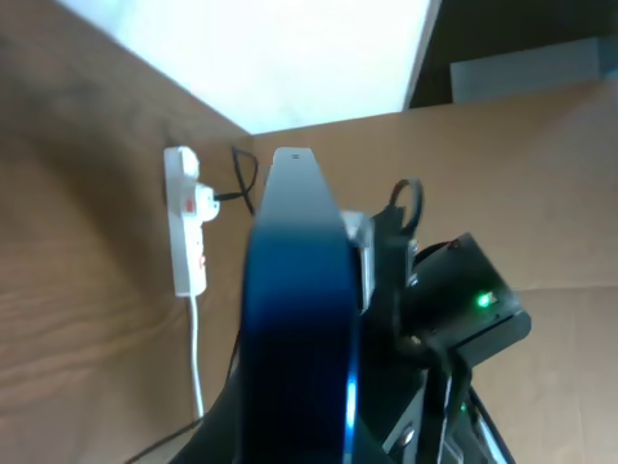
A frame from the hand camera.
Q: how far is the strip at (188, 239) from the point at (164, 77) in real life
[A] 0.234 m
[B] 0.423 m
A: A
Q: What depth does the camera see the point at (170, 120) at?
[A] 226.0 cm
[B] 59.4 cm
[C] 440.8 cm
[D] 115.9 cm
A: B
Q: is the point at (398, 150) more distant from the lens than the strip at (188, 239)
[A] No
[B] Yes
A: B
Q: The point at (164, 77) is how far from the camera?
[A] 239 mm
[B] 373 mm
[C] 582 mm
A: C
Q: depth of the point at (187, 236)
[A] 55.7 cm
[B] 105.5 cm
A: A
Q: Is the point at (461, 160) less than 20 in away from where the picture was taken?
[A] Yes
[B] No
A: B
